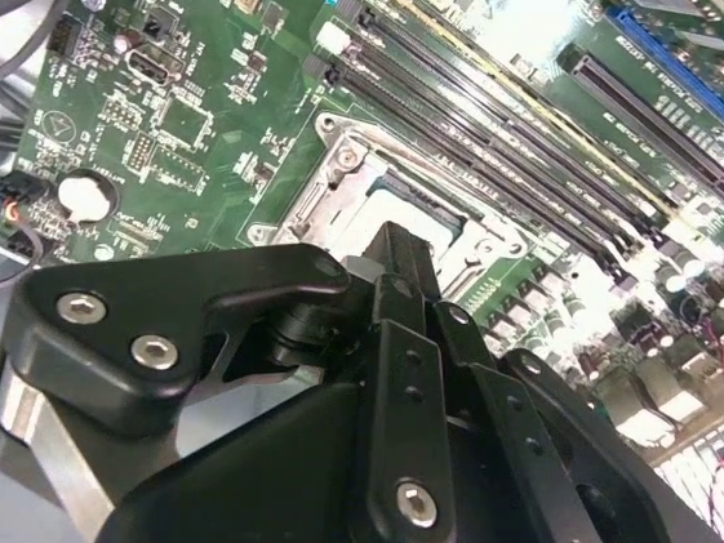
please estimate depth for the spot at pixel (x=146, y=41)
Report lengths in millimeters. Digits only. 175
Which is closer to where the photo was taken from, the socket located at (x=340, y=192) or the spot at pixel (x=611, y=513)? spot at pixel (x=611, y=513)
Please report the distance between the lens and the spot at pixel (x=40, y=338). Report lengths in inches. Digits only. 2.6
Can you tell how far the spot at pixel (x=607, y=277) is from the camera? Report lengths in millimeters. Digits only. 230
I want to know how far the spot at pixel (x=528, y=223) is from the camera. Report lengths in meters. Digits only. 0.216
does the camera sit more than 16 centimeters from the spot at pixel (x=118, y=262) nope
